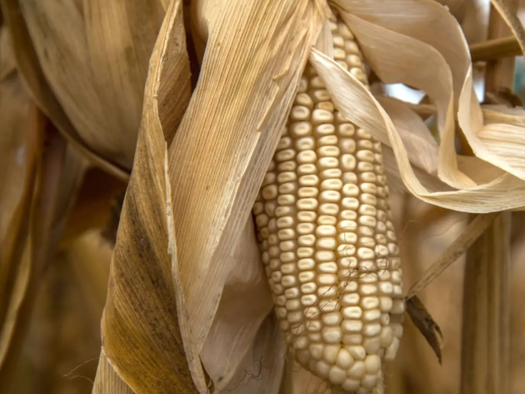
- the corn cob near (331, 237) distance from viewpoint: 10.5 inches
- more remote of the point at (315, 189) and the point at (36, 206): the point at (36, 206)
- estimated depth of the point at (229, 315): 11.4 inches
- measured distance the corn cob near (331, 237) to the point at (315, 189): 0.9 inches
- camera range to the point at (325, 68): 10.7 inches
